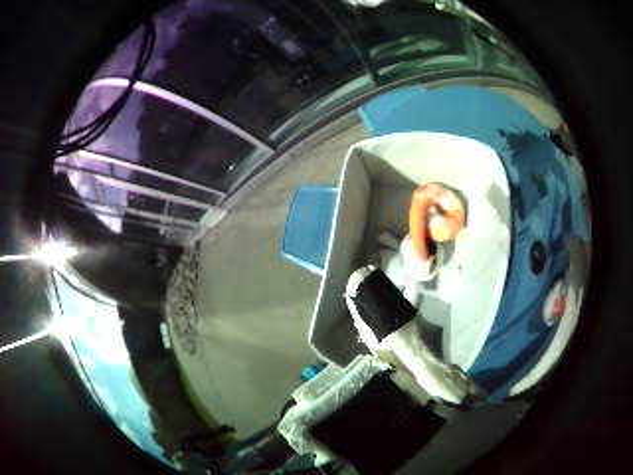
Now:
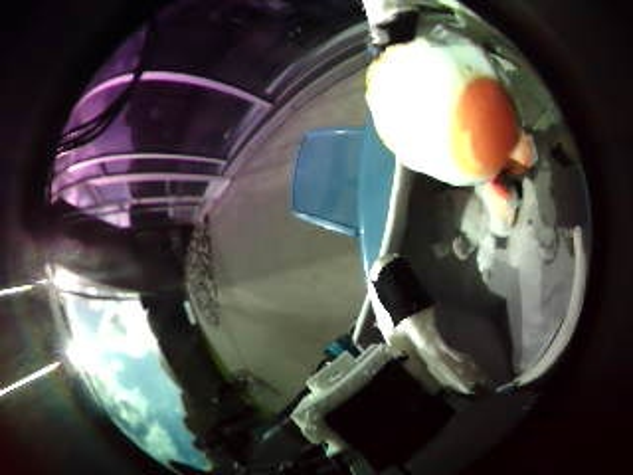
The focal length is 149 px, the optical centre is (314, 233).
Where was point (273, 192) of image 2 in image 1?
[266, 231]
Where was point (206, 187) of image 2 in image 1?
[202, 214]
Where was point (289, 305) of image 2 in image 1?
[271, 341]
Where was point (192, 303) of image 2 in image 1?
[169, 327]
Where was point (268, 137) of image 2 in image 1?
[267, 179]
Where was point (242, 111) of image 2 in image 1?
[246, 151]
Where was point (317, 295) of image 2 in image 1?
[299, 333]
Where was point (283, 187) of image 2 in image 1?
[276, 227]
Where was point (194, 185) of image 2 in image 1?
[191, 209]
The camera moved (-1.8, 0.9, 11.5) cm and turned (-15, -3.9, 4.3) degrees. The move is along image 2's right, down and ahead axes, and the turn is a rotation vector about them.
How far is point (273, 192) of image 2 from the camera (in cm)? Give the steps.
Match in image 1: (266, 231)
Lens distortion: small
Corrected for the turn = (266, 231) rotated by (15, 3.9, -4.3) degrees = (274, 195)
Parallax in y = 195 - 192 = 3 px, too small to triangulate
Depth ≈ 161.1 cm
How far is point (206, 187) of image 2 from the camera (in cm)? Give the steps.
Match in image 1: (202, 214)
Lens distortion: too large to triangulate
Depth ≈ 233.1 cm
